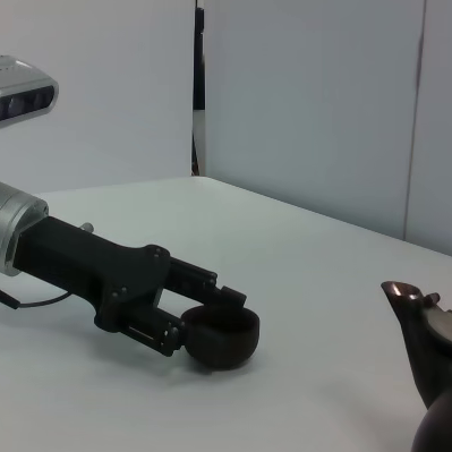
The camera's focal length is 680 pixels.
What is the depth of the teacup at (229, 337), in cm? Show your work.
Physical span ≈ 4.8 cm
Endpoints: (185, 337), (258, 337)
Apparent span = 258 - 185 = 73 px
Depth = focal length * physical span / apparent span = 680 * 4.8 / 73 = 44.7 cm
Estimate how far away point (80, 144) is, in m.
0.924
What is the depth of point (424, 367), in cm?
29.1
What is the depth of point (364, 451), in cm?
35.3
